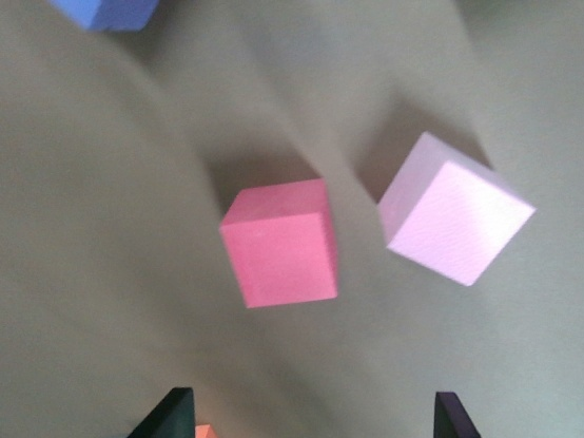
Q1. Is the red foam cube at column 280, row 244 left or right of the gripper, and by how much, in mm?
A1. Left: 25 mm.

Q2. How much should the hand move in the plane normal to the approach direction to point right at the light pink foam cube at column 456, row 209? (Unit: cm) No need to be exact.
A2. Right: 7 cm; up: 8 cm.

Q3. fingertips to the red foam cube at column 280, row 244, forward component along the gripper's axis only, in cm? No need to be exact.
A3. 9 cm.

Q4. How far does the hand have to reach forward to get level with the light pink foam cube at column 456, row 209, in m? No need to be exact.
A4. 0.07 m.

